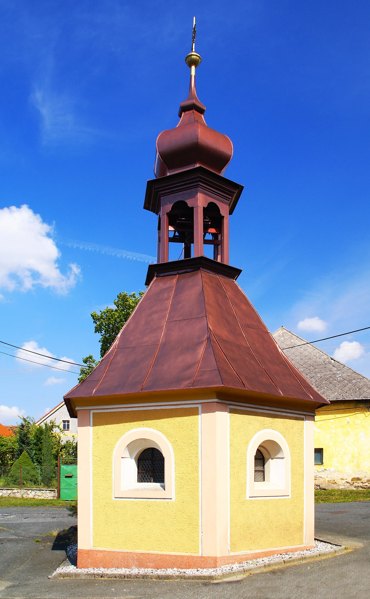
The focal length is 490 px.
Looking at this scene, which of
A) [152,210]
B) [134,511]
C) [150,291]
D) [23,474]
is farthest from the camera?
[23,474]

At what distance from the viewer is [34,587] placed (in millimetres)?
7262

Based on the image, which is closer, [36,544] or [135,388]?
[135,388]

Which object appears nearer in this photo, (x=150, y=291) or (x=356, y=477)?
(x=150, y=291)

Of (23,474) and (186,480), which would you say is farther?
(23,474)

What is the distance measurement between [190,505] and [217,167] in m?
7.27

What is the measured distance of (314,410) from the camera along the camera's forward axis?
9492 mm

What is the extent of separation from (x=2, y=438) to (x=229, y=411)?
2303cm

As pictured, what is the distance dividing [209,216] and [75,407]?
5633 mm

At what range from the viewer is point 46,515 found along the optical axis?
16.6 meters

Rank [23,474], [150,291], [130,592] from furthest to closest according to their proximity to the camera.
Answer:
1. [23,474]
2. [150,291]
3. [130,592]

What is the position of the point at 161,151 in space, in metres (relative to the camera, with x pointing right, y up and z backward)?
(-0.55, 3.40, -11.15)

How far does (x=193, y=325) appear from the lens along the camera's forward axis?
8828 millimetres

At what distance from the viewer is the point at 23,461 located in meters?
23.8

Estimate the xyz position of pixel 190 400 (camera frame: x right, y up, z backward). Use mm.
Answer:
(91, -1618, -7777)

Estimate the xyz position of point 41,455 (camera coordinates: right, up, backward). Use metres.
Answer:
(-7.31, -7.95, -24.75)

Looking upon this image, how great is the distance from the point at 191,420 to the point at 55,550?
499cm

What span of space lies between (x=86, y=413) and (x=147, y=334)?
1817mm

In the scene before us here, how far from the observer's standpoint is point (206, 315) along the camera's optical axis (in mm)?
8883

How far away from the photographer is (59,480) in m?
21.8

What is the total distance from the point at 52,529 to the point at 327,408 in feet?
38.2

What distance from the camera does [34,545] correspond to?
10.9 m

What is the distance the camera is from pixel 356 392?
770 inches
